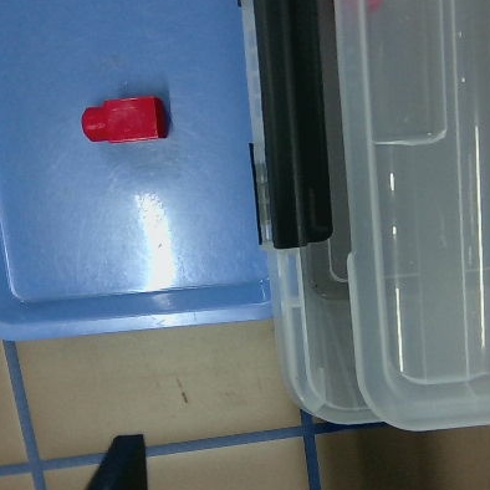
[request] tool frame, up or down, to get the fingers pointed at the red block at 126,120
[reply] up
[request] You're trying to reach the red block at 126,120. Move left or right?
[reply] left
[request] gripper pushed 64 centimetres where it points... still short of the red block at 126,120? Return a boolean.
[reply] false
